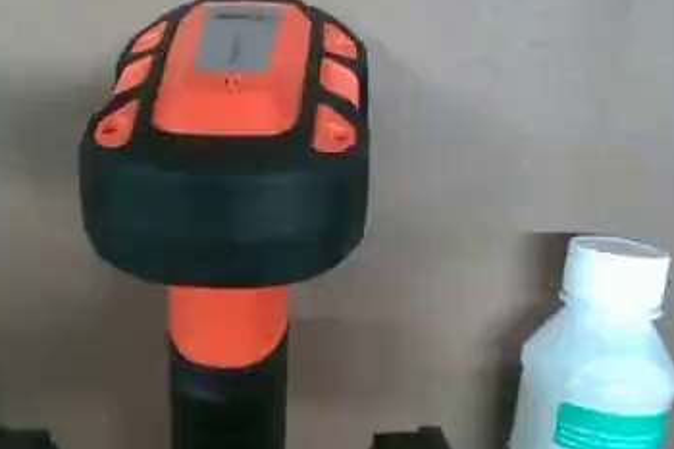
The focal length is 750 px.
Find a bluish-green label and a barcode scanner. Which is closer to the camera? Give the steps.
Bluish-green label: at (592, 432), depth ≈ 21.9 cm
Barcode scanner: at (224, 153), depth ≈ 16.2 cm
Compare the depths: 16.2 < 21.9
Answer: barcode scanner
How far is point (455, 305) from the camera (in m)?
0.256
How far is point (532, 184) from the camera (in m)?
0.246
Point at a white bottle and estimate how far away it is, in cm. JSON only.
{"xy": [599, 380], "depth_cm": 21.8}
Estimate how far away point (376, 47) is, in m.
0.239
